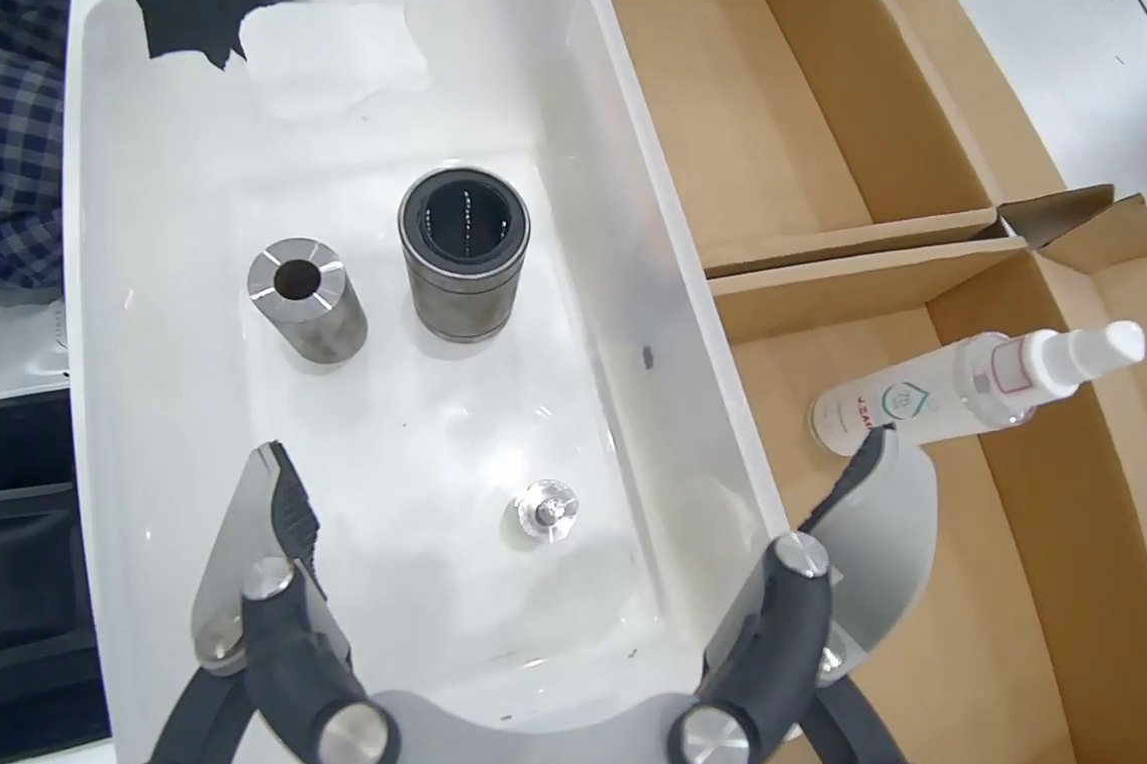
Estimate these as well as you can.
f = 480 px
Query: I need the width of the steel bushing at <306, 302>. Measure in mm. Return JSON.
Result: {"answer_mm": 36}
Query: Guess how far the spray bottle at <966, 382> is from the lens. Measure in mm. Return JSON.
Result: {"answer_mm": 178}
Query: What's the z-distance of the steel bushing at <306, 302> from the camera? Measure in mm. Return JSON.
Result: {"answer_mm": 190}
